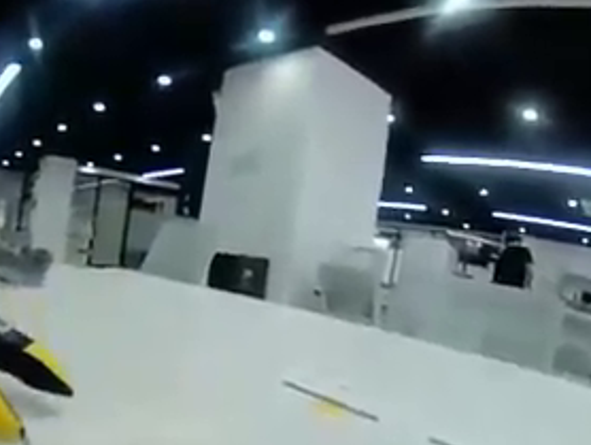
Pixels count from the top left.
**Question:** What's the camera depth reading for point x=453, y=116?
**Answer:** 3.89 metres

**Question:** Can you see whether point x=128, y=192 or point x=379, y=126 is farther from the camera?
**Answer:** point x=128, y=192

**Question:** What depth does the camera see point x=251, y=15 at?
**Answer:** 3.02 metres

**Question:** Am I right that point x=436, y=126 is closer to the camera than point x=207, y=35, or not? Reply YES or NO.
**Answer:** NO

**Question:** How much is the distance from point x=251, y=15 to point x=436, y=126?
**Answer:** 2.03 metres

